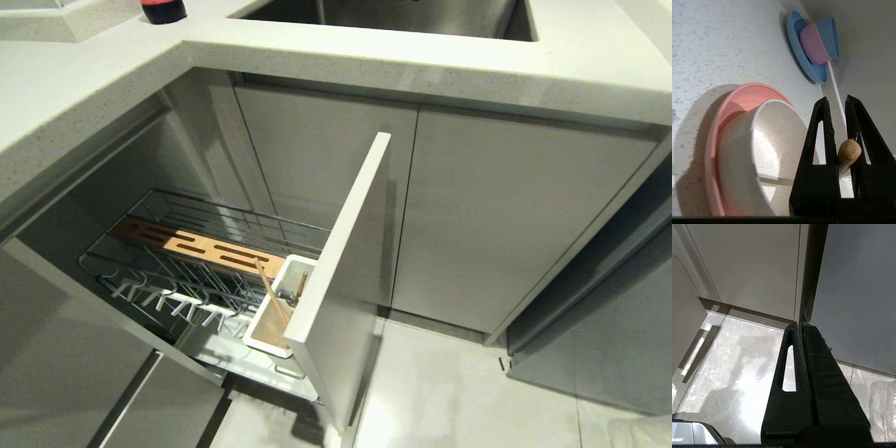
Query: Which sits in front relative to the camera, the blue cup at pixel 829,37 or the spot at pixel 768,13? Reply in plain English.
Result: The spot at pixel 768,13, by the look of it.
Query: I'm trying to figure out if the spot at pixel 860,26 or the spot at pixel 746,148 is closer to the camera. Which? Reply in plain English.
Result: Closer: the spot at pixel 746,148
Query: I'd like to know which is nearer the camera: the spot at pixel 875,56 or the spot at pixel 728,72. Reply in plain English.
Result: The spot at pixel 728,72 is closer.
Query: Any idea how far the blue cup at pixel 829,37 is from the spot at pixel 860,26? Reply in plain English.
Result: That's roughly 17.4 cm.
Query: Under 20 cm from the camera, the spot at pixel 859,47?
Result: no
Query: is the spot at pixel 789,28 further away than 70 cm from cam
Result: no
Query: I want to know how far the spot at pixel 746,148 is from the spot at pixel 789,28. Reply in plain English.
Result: The distance is about 37.3 cm.
